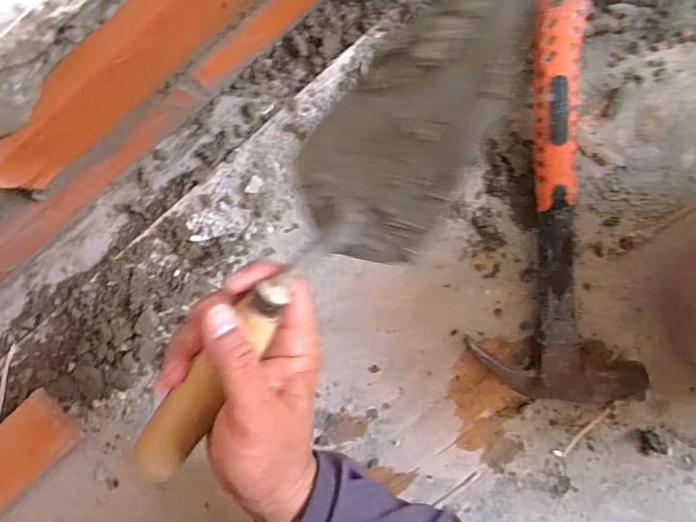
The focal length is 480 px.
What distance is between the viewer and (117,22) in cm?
26.9

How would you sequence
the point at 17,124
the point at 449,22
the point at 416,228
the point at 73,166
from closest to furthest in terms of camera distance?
the point at 449,22
the point at 416,228
the point at 17,124
the point at 73,166

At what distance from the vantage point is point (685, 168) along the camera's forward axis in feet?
1.213

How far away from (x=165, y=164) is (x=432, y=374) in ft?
0.973

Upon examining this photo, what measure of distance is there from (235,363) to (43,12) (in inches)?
8.86

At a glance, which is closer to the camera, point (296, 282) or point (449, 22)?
point (449, 22)

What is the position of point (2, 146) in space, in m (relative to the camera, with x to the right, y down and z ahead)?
(-0.211, -0.070, 0.281)

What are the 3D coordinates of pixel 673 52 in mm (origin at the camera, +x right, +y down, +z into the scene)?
(245, -158, 363)

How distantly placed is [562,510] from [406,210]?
31.5cm

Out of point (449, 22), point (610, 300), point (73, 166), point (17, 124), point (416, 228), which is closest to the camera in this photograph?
point (449, 22)

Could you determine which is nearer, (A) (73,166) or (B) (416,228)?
(B) (416,228)

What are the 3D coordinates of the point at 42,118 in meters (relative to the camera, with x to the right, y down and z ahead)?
(-0.185, -0.086, 0.278)

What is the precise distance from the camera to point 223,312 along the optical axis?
0.237 meters

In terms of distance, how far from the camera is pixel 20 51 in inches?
10.46

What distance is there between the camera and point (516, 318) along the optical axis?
1.297 ft

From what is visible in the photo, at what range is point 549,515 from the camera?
16.28 inches

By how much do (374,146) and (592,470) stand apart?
33.4 centimetres

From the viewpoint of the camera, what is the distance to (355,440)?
42.5 centimetres

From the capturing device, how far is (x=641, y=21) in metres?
0.358

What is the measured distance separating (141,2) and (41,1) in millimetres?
52

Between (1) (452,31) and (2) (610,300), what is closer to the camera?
(1) (452,31)

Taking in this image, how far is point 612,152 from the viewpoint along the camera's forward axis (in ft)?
1.220

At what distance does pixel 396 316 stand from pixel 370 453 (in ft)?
0.397
